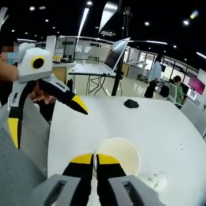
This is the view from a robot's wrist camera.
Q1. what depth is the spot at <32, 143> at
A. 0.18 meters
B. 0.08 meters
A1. A. 0.18 meters

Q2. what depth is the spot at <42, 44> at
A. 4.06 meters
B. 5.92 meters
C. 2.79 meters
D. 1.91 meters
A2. A. 4.06 meters

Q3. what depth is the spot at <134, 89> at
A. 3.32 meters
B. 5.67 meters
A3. A. 3.32 meters

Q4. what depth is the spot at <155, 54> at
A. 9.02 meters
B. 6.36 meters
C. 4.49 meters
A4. C. 4.49 meters

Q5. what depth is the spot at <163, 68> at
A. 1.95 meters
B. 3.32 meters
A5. B. 3.32 meters

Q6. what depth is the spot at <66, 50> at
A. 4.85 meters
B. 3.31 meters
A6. A. 4.85 meters

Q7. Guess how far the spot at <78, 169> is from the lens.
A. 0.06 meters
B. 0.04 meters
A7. A. 0.06 meters

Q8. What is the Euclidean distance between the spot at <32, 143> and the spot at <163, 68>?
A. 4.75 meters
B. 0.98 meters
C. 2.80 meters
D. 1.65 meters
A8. A. 4.75 meters

